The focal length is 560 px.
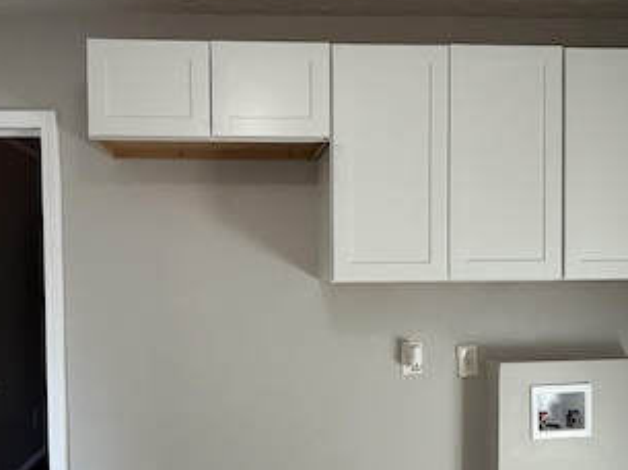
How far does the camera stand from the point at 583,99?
1.91 meters

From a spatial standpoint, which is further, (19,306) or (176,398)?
(19,306)

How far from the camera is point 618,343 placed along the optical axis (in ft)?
7.33

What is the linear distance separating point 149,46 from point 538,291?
1639mm

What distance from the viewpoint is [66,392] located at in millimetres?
1934

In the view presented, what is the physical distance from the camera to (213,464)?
1999mm

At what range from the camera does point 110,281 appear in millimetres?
1989

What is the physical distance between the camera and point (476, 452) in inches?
83.9

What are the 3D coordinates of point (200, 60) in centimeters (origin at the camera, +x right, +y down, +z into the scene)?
(-35, -52, 173)

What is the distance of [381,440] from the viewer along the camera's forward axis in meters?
2.09

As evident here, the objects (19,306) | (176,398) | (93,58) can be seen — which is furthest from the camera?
(19,306)

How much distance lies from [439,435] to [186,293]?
1.10m

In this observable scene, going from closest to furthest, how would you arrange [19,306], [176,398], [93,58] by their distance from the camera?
[93,58], [176,398], [19,306]

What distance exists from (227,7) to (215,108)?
0.52 meters

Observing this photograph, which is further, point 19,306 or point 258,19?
point 19,306

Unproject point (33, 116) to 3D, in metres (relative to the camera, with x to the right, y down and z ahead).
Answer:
(-1.01, -0.42, 1.97)

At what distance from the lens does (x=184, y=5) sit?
6.60ft

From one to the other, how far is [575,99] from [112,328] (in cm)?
176

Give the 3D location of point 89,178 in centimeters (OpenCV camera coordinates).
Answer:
(-82, -20, 199)

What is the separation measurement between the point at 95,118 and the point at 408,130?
97 centimetres

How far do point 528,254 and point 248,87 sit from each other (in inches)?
40.9

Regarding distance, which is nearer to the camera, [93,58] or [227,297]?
[93,58]

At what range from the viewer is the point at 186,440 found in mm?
1992
